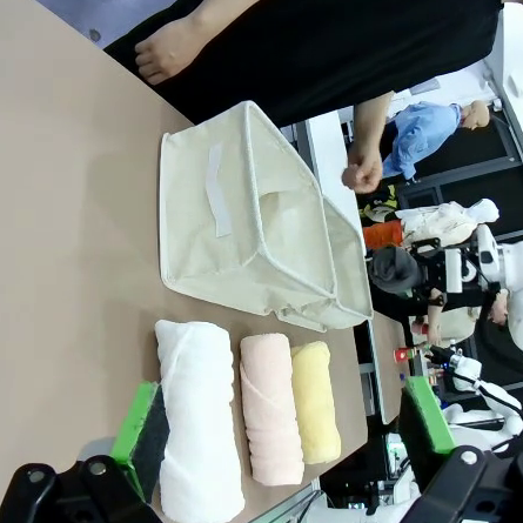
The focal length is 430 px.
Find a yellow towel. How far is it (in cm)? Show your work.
Position in the image: (310, 377)
Edge pixels: (308, 344), (322, 462)
Span in pixels = √((322 − 308)² + (462 − 344)²) = 119 px
True span ≈ 20.6 cm
Distance = focal length × true span / span in pixels = 430 × 20.6 / 119 = 74.4 cm
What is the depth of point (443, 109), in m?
2.271
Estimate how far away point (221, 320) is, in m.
0.586
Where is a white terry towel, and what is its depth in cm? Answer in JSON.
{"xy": [201, 470], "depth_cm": 36.6}
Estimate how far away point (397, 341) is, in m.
2.603
